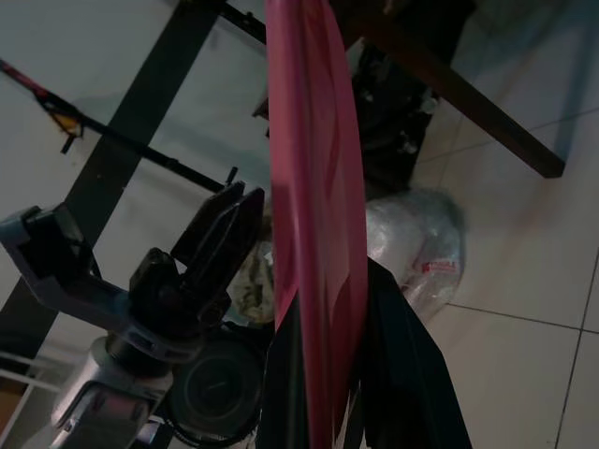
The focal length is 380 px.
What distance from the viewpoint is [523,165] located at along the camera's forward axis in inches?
39.49

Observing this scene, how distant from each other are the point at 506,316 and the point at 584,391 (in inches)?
8.07

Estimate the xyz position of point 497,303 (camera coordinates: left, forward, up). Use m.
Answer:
(-0.464, 0.895, -0.203)

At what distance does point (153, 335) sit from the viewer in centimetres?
23.6

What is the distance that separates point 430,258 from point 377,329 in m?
1.032

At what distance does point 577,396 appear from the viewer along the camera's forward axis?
68.7 cm

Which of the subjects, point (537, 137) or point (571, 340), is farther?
point (537, 137)

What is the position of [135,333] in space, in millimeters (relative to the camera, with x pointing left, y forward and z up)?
(104, 236, -72)

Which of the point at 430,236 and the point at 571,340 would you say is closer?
the point at 571,340

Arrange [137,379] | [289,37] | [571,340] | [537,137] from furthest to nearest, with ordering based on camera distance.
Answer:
[537,137], [571,340], [137,379], [289,37]

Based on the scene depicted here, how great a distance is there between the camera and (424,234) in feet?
3.441

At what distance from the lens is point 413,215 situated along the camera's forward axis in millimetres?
1099

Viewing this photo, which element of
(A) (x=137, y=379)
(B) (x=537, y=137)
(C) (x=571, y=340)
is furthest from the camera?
(B) (x=537, y=137)

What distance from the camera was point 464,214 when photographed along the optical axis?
111.2cm

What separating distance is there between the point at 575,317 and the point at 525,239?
0.708ft

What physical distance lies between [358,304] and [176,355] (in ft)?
0.682

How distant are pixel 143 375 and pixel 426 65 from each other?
2.625 feet

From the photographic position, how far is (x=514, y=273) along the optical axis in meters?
0.893

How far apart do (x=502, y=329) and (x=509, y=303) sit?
0.063m

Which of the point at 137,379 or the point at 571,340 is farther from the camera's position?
the point at 571,340

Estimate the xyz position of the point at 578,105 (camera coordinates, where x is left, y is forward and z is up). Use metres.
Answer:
(-0.687, 0.940, 0.279)

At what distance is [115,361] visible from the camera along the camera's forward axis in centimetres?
24.8

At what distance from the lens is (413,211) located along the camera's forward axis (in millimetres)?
1121
